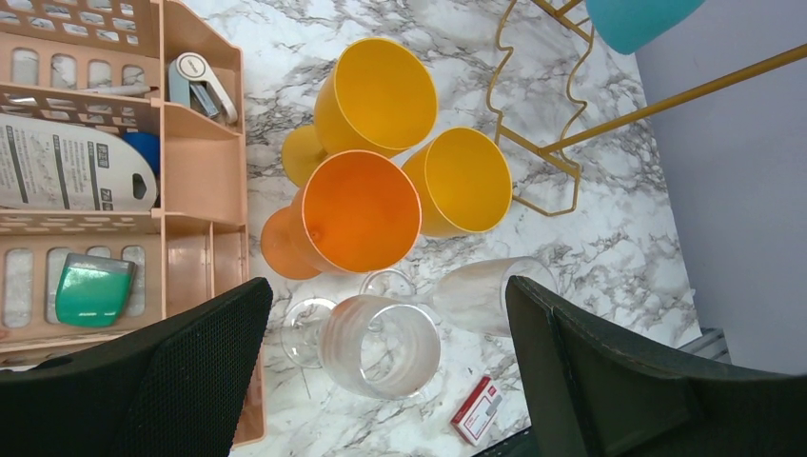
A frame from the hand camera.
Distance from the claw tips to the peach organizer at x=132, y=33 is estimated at 340 mm.
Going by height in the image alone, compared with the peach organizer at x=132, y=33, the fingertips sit lower.
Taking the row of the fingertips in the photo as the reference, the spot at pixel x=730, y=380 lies below it.
